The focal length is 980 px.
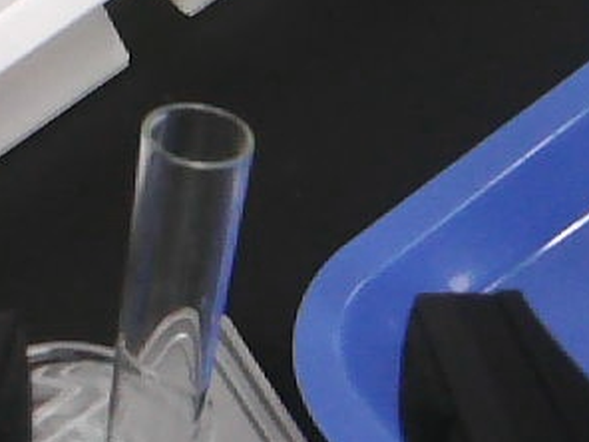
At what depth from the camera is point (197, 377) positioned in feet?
0.625

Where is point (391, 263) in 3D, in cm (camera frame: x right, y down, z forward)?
(2.7, 1.2, 27.6)

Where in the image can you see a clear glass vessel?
(64, 407)

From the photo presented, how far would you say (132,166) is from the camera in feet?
1.173

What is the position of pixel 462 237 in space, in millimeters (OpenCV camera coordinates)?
(47, 4, 283)

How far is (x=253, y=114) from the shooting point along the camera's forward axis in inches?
13.95

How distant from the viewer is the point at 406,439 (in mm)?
108

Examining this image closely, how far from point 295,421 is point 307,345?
1.20 inches

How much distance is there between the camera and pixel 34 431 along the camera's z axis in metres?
0.302

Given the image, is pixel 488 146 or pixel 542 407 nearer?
pixel 542 407

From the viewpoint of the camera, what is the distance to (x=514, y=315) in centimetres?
10.3

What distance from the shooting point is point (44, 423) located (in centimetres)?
30.5

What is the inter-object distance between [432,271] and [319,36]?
0.400 feet

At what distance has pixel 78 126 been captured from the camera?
37.8 cm

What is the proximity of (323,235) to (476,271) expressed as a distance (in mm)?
52

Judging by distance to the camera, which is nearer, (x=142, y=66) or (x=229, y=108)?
(x=229, y=108)

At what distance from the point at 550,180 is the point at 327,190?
7.4 centimetres

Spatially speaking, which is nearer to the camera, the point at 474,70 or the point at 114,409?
the point at 114,409
